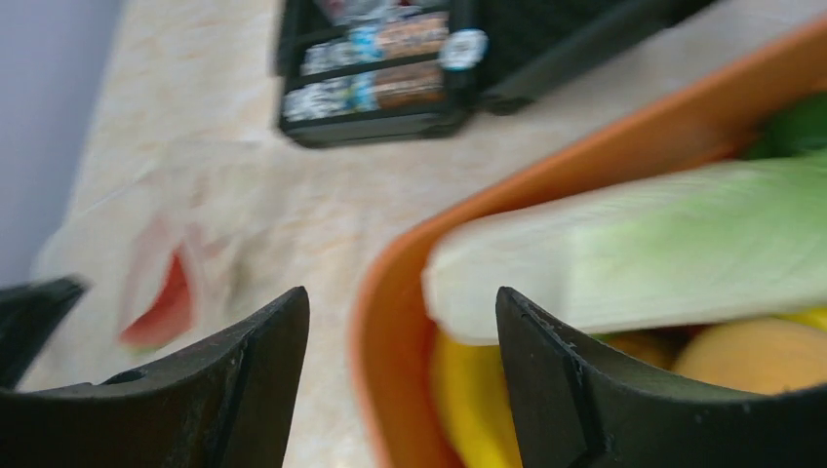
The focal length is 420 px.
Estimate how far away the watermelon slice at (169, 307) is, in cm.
44.9
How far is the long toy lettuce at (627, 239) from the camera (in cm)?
20.9
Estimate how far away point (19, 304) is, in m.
0.248
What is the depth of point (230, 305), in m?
0.491
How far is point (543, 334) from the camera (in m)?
0.100
